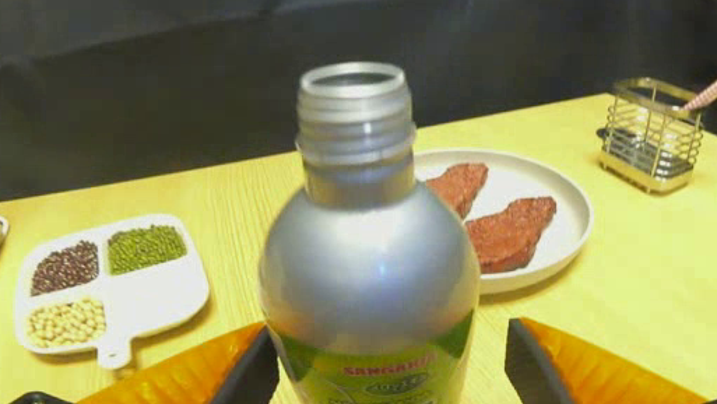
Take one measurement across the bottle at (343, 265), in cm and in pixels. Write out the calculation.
True size ≈ 5.3 cm
Edge pixels: (263, 252), (477, 288)
Apparent size = sqrt((477 - 263)^2 + (288 - 252)^2) = 217 px
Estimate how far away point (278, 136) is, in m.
0.531
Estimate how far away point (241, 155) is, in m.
0.516
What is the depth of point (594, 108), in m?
0.625
